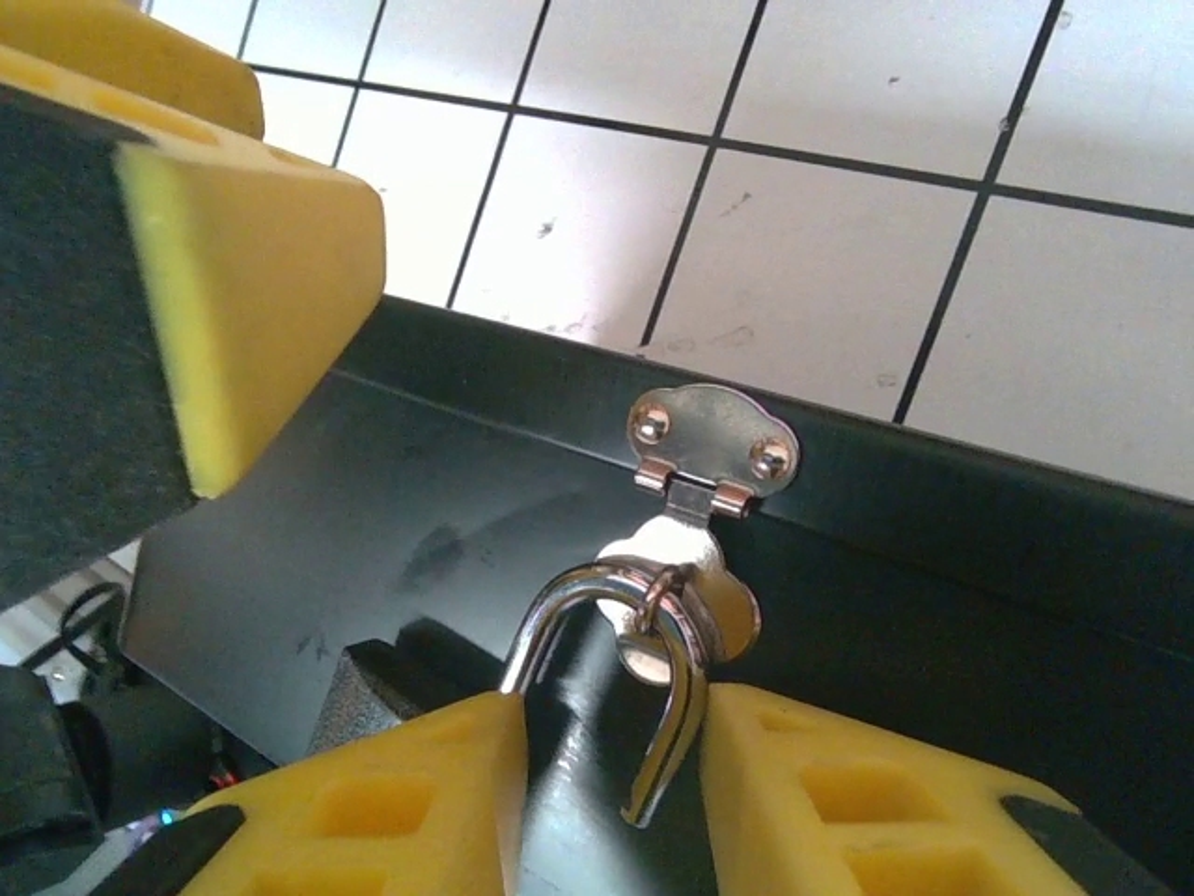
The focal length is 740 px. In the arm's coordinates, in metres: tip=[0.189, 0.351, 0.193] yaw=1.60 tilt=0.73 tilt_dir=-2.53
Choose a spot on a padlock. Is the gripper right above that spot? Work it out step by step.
Padlock: pixel (616, 626)
Where the gripper would land: (641, 713)
Gap right in the picture ~ -0.003 m
Gap up in the picture ~ 0.012 m
Picture right, in the arm's axes = (cos(yaw), sin(yaw)) = (cos(1.60), sin(1.60)) = (-0.029, 1.000)
Picture up, in the arm's axes = (-sin(yaw), cos(yaw)) = (-1.000, -0.029)
Move = gap right * picture right + gap up * picture up = -0.003 * (-0.029, 1.000) + 0.012 * (-1.000, -0.029) = (-0.012, -0.003) m
Target = tip + move = (0.189, 0.351) + (-0.012, -0.003) = (0.177, 0.348) m
Distance to move = sqrt((-0.012)**2 + (-0.003)**2) = 0.012 m
Lined up (within 0.02 m)? 0.012 < 0.02, so yes
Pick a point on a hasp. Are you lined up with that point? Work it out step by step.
Hasp: pixel (713, 448)
Where the gripper would land: (641, 713)
Gap right in the picture ~ 0.013 m
Gap up in the picture ~ 0.035 m
Picture right, in the arm's axes = (cos(yaw), sin(yaw)) = (cos(1.60), sin(1.60)) = (-0.029, 1.000)
Picture up, in the arm's axes = (-sin(yaw), cos(yaw)) = (-1.000, -0.029)
Move = gap right * picture right + gap up * picture up = 0.013 * (-0.029, 1.000) + 0.035 * (-1.000, -0.029) = (-0.035, 0.012) m
Target = tip + move = (0.189, 0.351) + (-0.035, 0.012) = (0.154, 0.363) m
Distance to move = sqrt((-0.035)**2 + 0.012**2) = 0.037 m
Lined up (within 0.02 m)? 0.037 >= 0.02, so no
